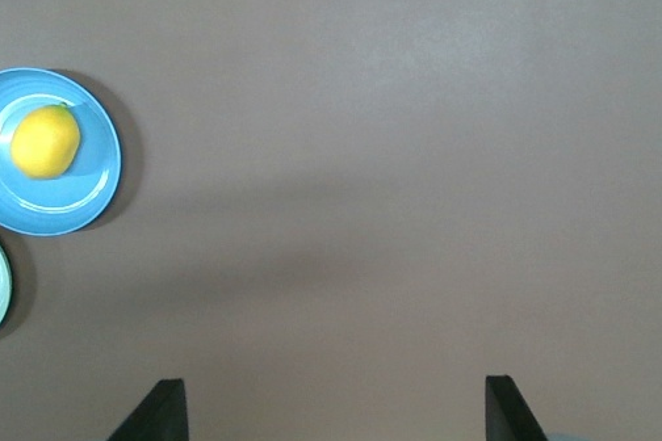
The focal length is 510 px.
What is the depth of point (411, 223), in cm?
64.0
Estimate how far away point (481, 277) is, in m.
0.655
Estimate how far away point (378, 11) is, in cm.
59.1
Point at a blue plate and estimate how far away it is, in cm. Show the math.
Location: (30, 206)
Edge pixels: (34, 68), (34, 234)
Apparent size = 234 - 68 = 166 px
Physical size ~ 19.6 cm
Distance = focal length * physical size / apparent size = 510 * 19.6 / 166 = 60.2 cm
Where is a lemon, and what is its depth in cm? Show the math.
Location: (45, 141)
Edge pixels: (45, 106), (45, 177)
Apparent size = 177 - 106 = 71 px
Physical size ~ 7.9 cm
Distance = focal length * physical size / apparent size = 510 * 7.9 / 71 = 56.7 cm
